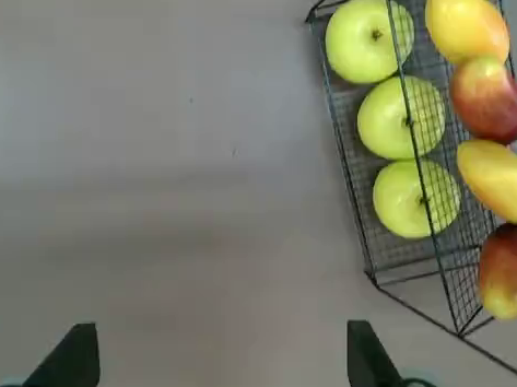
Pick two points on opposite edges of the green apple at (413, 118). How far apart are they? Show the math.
Real size ≈ 10.7 cm
Endpoints: (357, 118), (445, 118)
Apparent size = 445 − 357 = 88 px
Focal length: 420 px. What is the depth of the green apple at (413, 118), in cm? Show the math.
Distance from the camera = focal length × real size / apparent size = 420 × 10.7 / 88 = 51.1 cm
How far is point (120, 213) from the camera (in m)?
0.65
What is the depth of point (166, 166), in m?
0.64
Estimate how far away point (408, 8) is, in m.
0.59
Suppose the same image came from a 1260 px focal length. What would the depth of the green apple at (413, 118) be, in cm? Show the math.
Distance from the camera = focal length × real size / apparent size = 1260 × 10.7 / 88 = 153.2 cm
